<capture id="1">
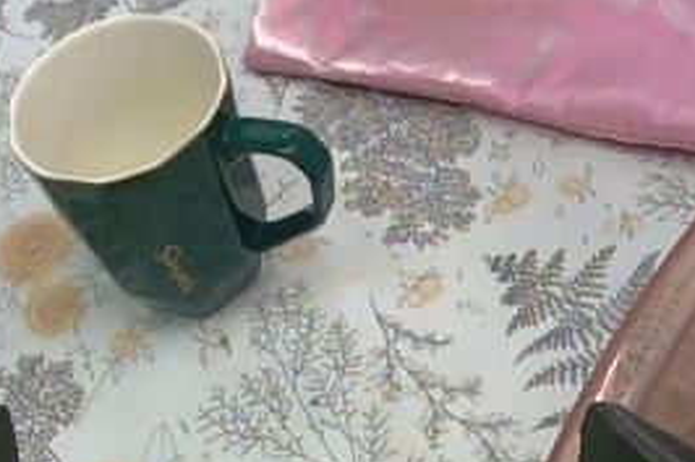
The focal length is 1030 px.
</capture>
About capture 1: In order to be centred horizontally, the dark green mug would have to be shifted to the right.
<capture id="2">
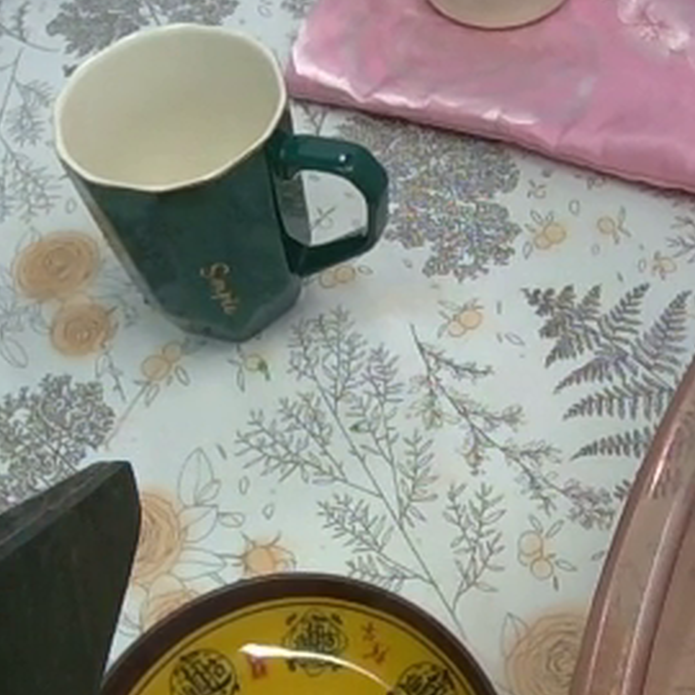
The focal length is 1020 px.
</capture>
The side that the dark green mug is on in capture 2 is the left.
